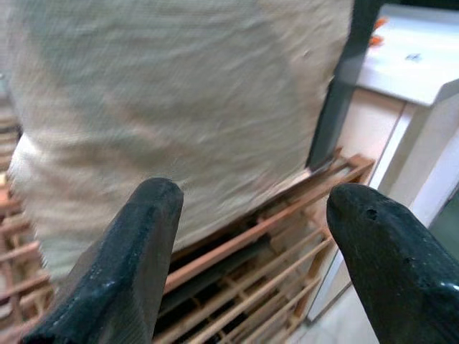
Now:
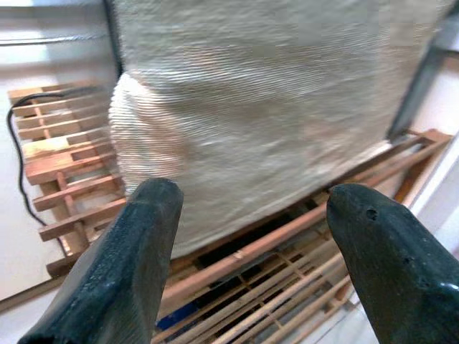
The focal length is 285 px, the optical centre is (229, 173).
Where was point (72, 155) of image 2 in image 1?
[6, 193]
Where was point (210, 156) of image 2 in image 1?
[113, 200]
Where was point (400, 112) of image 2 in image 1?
[315, 144]
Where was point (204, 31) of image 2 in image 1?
[88, 101]
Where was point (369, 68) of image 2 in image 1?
[269, 113]
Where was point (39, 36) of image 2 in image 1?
out of view
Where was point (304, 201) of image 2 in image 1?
[229, 227]
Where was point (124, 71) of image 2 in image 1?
[21, 134]
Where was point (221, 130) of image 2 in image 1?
[120, 177]
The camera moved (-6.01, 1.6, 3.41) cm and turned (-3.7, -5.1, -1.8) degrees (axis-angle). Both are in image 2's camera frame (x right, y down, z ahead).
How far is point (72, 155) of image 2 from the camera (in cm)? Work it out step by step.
Match in image 1: (6, 193)
Lens distortion: small
Corrected for the turn = (6, 193) rotated by (3.7, 5.1, 1.8) degrees = (44, 168)
Shift in x = 44 − 72 = -28 px
Pixels from centre = 44 − 229 = -185 px
Depth = (focal length × move right − pixels from centre × move ahead) / shift = (285 × (-6.01) − (-185) × 3.41) / (-28) = (-1712.85 − (-630.85)) / (-28) = -1082 / (-28) = 38.6 cm
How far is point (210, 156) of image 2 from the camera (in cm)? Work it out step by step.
Match in image 1: (113, 200)
Lens distortion: small
Corrected for the turn = (113, 200) rotated by (3.7, 5.1, 1.8) degrees = (141, 178)
Shift in x = 141 − 210 = -69 px
Pixels from centre = 141 − 229 = -88 px
Depth = (focal length × move right − pixels from centre × move ahead) / shift = (285 × (-6.01) − (-88) × 3.41) / (-69) = (-1712.85 − (-300.08)) / (-69) = -1412.77 / (-69) = 20.5 cm
